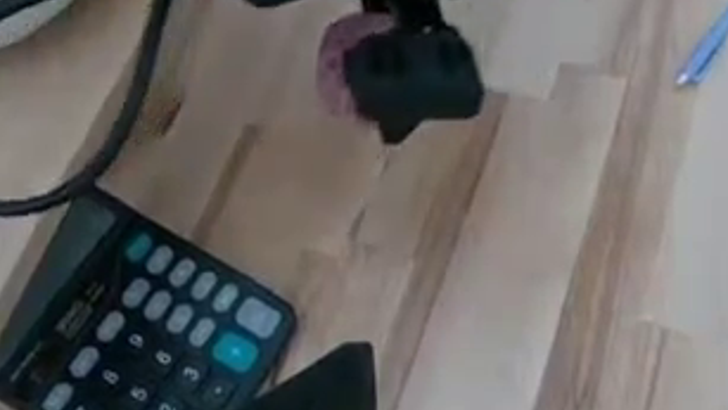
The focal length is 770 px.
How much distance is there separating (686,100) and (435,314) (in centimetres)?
21.1

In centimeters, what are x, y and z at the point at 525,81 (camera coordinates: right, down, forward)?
(10.4, -7.9, 48.6)

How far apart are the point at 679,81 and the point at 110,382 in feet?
1.25

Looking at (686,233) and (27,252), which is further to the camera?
(686,233)

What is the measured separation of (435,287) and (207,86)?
0.20m

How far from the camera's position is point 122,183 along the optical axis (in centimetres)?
49.2

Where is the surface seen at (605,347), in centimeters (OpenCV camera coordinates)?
(13.4, 7.9, 40.7)

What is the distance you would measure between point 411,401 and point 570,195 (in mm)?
154

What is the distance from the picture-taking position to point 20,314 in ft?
1.49

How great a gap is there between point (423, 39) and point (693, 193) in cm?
20.0

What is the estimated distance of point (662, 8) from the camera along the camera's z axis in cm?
49.6

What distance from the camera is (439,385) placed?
0.41 metres

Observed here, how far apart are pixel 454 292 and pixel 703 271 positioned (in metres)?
0.14

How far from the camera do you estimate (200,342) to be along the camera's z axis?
0.43 metres

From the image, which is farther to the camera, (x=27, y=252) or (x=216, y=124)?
(x=216, y=124)

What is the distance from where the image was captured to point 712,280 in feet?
1.36

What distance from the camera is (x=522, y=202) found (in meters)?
0.45

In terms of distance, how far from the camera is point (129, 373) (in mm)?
432

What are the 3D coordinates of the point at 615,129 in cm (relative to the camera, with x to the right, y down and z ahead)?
(15.7, -4.8, 46.3)

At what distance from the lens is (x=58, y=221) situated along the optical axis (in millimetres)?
314
